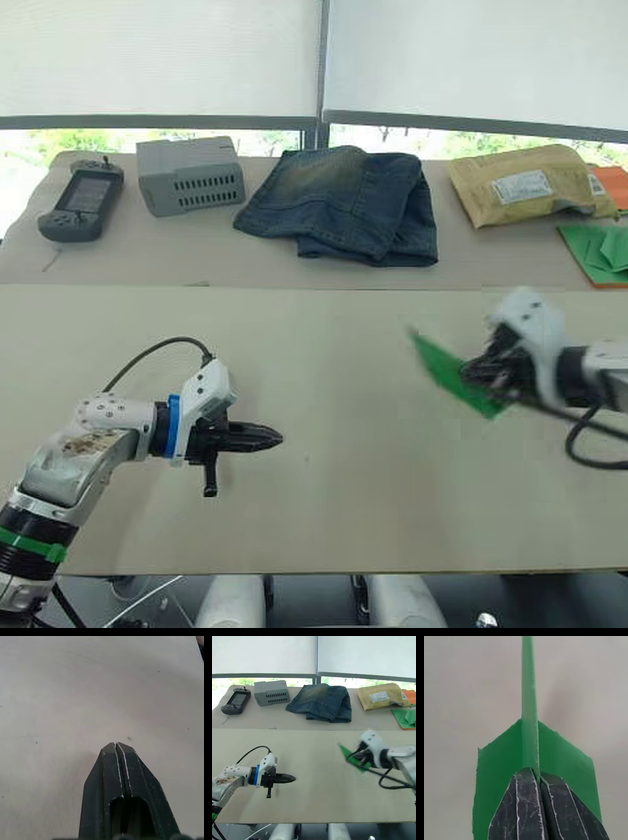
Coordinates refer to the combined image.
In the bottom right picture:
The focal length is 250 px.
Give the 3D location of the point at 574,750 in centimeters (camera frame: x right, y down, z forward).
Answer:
(3.1, 0.8, 16.0)

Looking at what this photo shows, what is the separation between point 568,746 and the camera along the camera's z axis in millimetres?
160

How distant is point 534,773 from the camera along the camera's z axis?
0.290 feet

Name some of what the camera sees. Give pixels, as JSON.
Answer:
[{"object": "paper airplane", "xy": [529, 724]}]

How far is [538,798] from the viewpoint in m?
0.070

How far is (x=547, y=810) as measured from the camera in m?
0.067

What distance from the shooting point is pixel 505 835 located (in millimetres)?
60

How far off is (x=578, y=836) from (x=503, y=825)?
19mm

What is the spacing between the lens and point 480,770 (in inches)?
5.85

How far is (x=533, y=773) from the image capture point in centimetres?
8.8

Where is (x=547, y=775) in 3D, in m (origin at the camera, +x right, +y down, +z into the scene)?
(0.007, 0.013, 0.084)

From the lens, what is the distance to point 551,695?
0.172m
